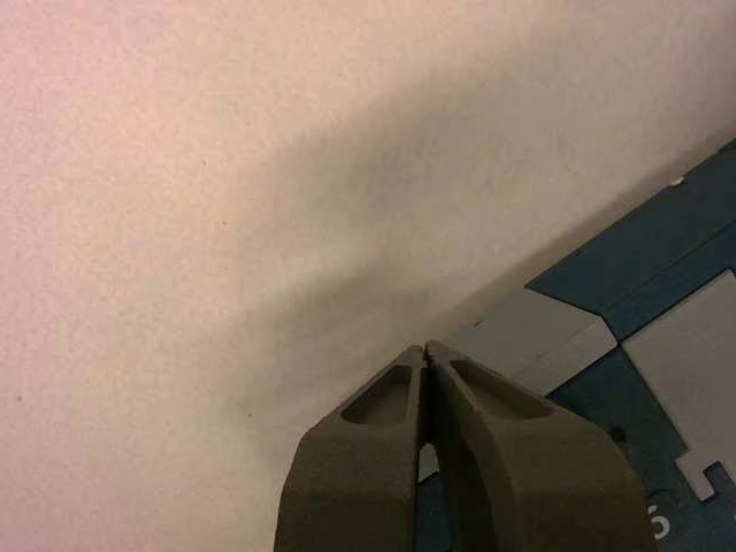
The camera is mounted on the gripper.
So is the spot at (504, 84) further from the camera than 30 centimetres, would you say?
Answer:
no
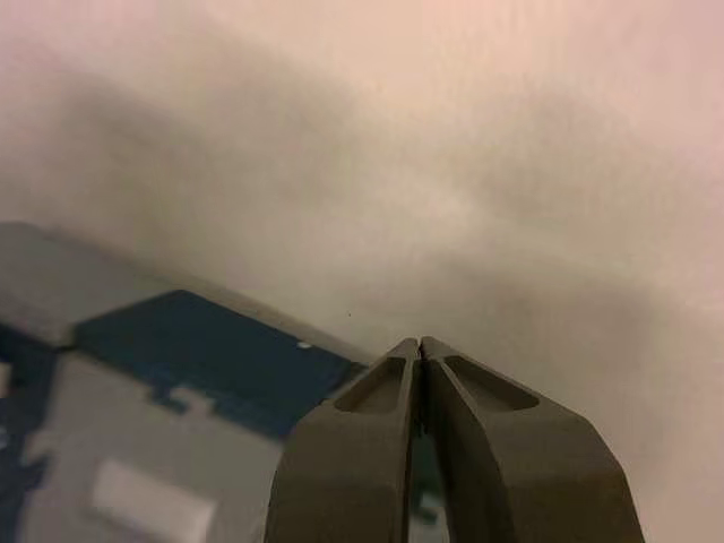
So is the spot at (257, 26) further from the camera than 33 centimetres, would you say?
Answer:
no
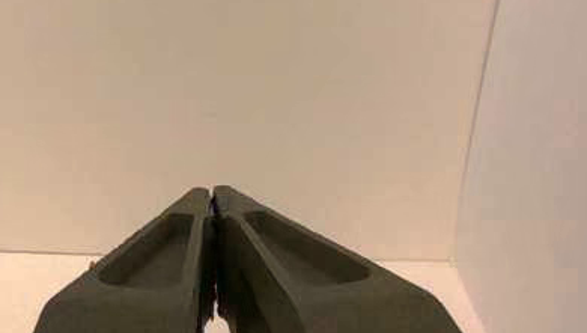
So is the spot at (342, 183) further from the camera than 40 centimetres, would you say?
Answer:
yes
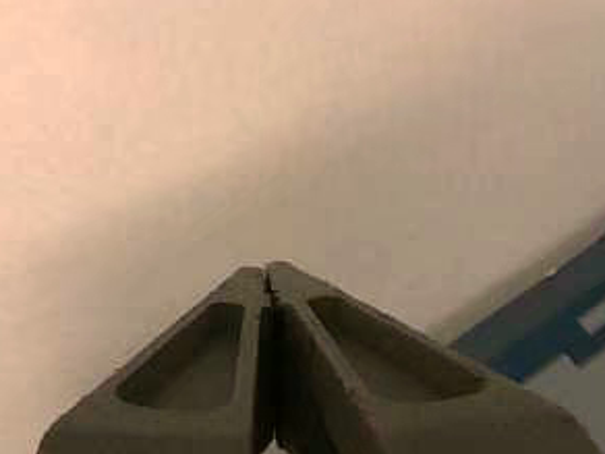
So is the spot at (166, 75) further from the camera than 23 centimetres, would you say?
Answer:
yes
